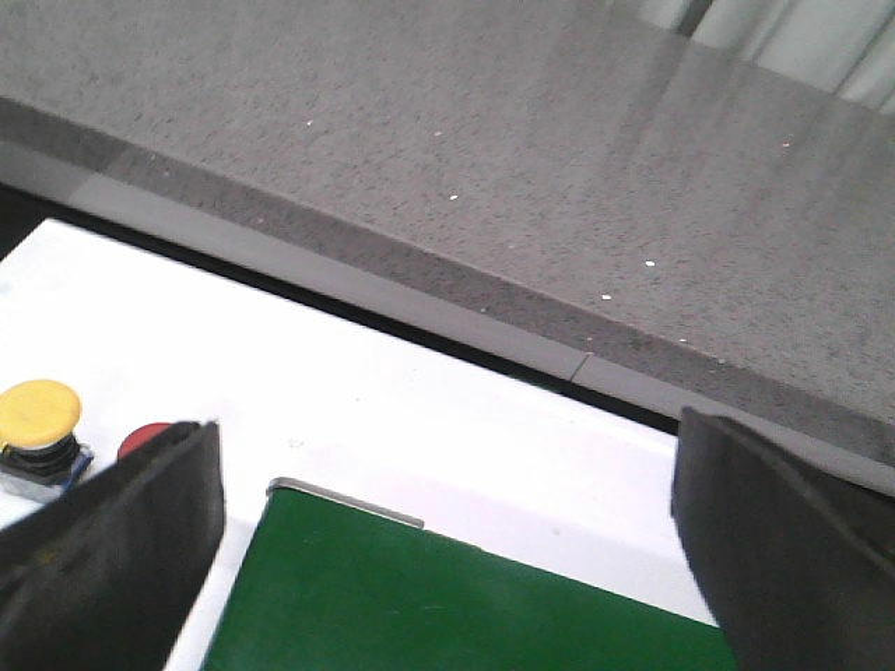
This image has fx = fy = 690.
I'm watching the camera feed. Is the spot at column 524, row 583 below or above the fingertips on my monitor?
below

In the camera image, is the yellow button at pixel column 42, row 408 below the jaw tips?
no

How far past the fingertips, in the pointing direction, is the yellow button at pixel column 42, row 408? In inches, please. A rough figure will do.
8

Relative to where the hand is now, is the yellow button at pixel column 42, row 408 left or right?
left

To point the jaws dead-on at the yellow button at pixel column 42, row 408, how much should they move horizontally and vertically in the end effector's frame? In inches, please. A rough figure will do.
left: 8, then down: 4

